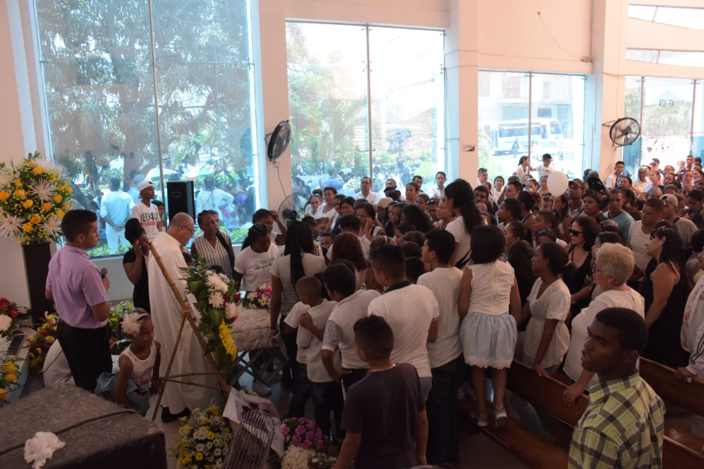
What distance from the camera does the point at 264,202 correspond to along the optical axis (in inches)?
398

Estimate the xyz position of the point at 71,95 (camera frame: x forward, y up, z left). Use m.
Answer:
(8.70, 2.32, 4.66)

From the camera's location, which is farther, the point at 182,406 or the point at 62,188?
the point at 62,188

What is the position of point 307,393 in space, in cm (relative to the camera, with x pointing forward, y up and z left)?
(364, -111, 31)

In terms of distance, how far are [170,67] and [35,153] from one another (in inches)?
145

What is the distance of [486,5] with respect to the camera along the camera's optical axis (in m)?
12.1

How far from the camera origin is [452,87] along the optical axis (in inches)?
460

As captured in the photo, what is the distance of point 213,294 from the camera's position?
130 inches

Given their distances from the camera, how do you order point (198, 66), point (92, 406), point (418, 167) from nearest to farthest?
point (92, 406), point (198, 66), point (418, 167)

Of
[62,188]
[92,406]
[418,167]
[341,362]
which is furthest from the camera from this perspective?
[418,167]

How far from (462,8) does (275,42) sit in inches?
173

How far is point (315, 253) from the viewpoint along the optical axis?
4.31 meters

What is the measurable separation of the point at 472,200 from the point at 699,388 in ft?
6.51

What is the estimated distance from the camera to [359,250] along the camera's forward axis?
13.0 feet

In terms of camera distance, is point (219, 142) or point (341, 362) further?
point (219, 142)

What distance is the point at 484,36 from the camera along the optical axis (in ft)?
39.8

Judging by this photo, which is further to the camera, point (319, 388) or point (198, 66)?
point (198, 66)

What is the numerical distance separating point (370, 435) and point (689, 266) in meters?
3.29

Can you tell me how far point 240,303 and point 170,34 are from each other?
679 cm

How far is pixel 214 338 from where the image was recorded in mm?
3367

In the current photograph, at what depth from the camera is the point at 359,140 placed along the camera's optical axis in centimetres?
1130

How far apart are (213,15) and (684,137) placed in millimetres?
14449

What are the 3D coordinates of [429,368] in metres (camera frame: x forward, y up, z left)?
(2.96, -0.76, -0.44)
